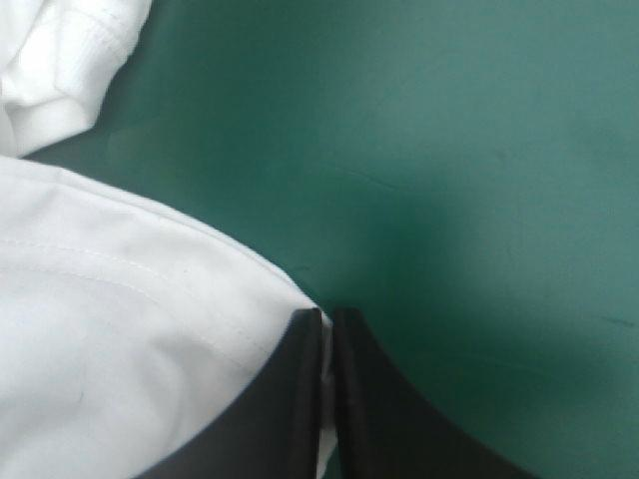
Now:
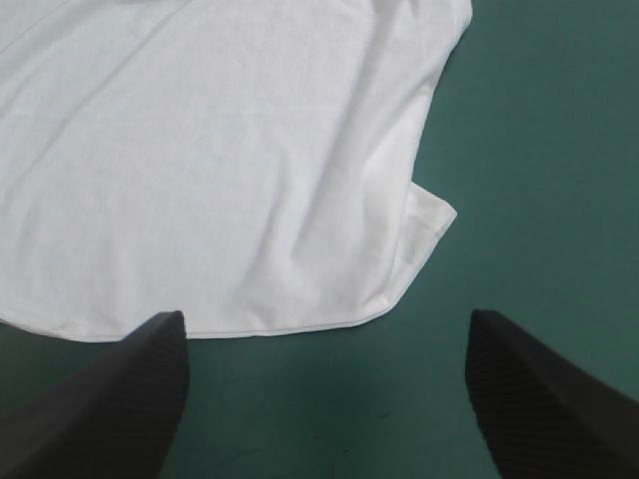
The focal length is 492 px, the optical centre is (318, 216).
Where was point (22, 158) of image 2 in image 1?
out of view
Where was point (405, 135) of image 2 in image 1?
out of view
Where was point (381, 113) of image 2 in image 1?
out of view
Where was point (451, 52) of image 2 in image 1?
out of view
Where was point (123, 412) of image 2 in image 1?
on the gripper
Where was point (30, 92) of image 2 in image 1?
out of view
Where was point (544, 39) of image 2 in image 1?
out of view
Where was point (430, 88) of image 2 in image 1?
out of view
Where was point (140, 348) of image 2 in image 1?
on the gripper
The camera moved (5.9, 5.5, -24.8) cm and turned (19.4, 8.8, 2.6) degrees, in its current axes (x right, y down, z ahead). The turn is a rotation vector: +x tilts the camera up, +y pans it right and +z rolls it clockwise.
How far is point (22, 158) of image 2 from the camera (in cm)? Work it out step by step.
Match in image 1: out of view, so can't triangulate
Depth by eye ~ 36.1 cm
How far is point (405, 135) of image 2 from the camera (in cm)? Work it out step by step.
Match in image 1: out of view, so can't triangulate
Depth by eye ~ 36.1 cm
